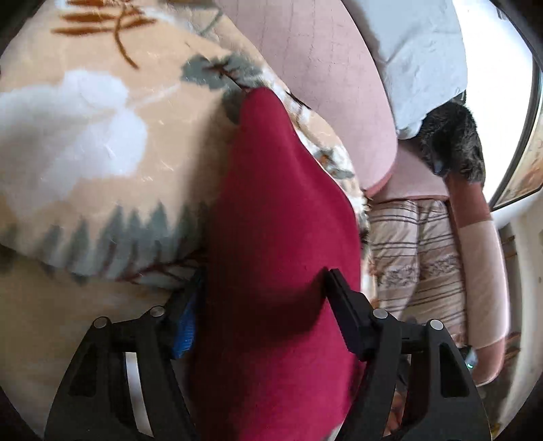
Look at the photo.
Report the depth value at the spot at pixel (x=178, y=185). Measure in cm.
Estimated at 10.8 centimetres.
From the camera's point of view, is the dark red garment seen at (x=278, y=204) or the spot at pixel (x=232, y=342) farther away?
I think the dark red garment seen at (x=278, y=204).
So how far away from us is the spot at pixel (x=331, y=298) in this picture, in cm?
Around 10.4 centimetres.
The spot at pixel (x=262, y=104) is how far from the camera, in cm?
The camera is 13.8 centimetres from the spot at pixel (x=262, y=104).
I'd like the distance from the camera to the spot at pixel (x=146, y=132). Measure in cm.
I'd say 9.5 centimetres.
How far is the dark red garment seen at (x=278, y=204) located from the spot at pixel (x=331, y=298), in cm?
roughly 5.8 centimetres
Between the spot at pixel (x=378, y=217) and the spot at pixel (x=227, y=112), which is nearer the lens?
The spot at pixel (x=227, y=112) is closer.
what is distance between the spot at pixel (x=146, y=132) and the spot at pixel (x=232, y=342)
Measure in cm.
The distance is about 12.0 centimetres.
